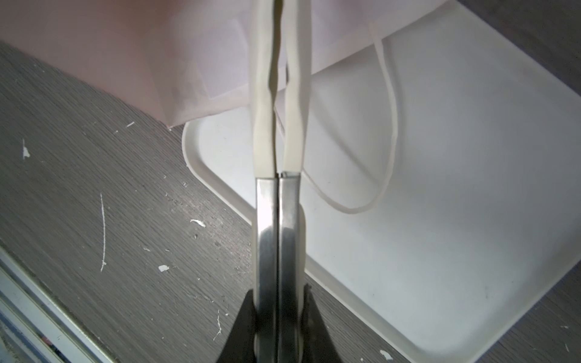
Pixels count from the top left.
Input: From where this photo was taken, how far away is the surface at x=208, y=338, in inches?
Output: 8.2
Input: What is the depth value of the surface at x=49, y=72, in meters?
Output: 0.208
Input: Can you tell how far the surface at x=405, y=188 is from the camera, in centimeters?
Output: 17.2
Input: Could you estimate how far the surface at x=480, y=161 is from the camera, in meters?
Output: 0.164
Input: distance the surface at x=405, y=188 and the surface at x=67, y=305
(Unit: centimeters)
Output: 37.1
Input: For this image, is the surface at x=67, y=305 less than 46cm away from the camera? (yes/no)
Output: yes
